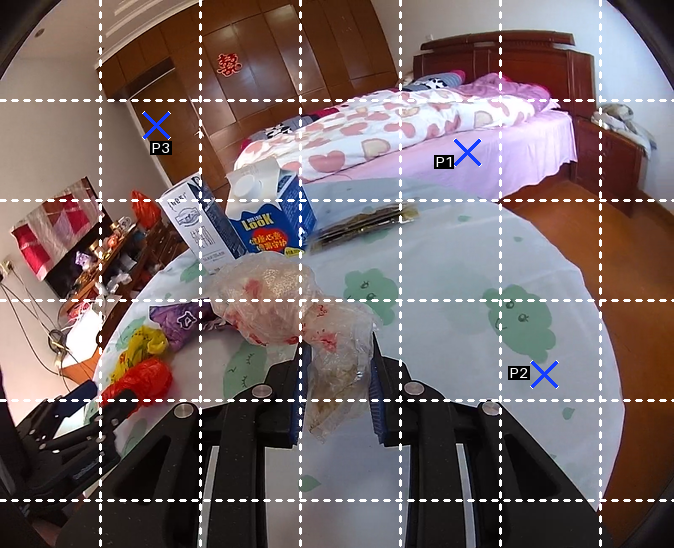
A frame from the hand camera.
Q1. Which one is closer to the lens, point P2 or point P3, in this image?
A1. point P2

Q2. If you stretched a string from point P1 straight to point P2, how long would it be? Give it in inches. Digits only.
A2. 39

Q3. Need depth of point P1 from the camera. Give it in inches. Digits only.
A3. 33

